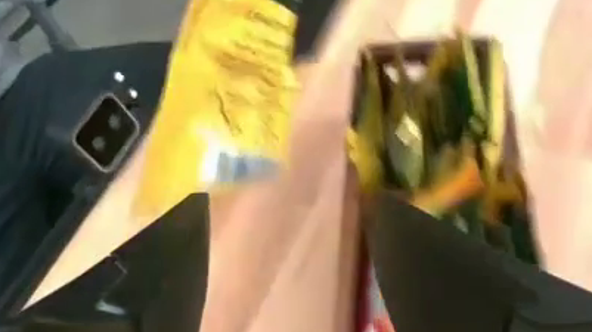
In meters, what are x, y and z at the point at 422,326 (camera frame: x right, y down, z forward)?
(0.021, 0.027, 0.085)

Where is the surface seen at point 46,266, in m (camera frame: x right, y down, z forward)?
(-0.164, 0.066, 0.305)

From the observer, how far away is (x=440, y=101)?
22.2cm

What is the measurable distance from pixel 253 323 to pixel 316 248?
5.3 centimetres

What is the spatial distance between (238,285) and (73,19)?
2115mm

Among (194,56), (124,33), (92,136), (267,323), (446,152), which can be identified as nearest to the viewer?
(194,56)

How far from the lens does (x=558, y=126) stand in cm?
28.4

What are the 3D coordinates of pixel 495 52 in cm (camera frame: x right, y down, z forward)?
(9.0, -5.2, 22.3)

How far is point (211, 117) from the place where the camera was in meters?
0.116

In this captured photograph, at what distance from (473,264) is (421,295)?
1.3cm

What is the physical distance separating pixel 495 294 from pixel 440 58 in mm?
184

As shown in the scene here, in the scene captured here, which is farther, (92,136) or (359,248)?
(92,136)

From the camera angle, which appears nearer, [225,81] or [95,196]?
[225,81]

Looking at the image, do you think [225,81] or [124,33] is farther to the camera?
[124,33]

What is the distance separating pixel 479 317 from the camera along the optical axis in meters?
0.069

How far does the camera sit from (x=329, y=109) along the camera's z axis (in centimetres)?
32.4

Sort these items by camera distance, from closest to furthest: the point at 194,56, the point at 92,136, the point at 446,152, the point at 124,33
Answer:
1. the point at 194,56
2. the point at 446,152
3. the point at 92,136
4. the point at 124,33

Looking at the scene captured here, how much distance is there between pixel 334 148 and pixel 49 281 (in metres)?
0.201

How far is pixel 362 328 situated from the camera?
0.248 meters

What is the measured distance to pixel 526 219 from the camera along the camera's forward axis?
186mm

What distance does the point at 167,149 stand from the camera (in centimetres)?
11.5

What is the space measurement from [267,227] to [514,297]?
22.8cm

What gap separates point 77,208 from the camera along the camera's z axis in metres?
0.322
